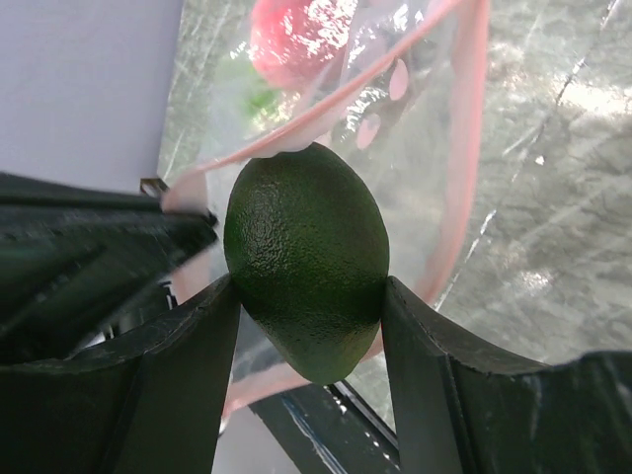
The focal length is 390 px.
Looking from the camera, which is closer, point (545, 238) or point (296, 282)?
point (296, 282)

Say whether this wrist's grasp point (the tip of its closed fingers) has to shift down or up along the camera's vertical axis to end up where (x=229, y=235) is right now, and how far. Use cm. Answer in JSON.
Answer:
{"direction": "up", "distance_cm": 1.8}

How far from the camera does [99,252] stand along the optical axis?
12.5cm

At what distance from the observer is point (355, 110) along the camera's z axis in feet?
1.076

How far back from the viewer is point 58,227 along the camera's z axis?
0.378 feet

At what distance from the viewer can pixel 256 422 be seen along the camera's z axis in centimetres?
49.1

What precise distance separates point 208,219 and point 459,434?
0.353 ft

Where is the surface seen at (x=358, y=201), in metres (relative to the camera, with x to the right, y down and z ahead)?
(0.011, -0.010, 0.124)

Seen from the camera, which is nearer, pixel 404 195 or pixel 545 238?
pixel 545 238

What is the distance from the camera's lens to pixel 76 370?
0.053m

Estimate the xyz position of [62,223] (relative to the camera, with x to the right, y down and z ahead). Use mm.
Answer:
(-78, -3, 115)

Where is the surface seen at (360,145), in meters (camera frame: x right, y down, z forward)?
(0.031, -0.075, 0.328)

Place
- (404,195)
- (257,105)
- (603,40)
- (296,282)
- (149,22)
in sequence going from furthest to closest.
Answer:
(149,22)
(257,105)
(404,195)
(603,40)
(296,282)

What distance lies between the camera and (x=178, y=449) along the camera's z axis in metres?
0.084

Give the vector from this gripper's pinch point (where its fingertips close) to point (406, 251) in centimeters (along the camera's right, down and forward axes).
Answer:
(7.2, -0.5, 16.6)

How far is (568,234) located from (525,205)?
0.100 ft

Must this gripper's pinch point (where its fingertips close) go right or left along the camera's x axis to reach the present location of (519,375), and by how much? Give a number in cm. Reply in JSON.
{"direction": "right", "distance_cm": 2.7}

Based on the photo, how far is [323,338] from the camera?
0.126 meters

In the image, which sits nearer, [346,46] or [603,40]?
[603,40]

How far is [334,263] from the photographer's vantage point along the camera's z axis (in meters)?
0.118

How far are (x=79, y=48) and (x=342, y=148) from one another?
0.412 m

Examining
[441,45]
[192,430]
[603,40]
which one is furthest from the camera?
[441,45]

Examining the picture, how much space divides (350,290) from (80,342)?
9.8 cm

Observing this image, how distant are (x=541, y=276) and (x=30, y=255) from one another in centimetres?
26.6

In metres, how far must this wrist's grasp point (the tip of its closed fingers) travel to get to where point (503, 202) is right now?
0.173

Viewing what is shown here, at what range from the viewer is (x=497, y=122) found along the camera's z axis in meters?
0.258
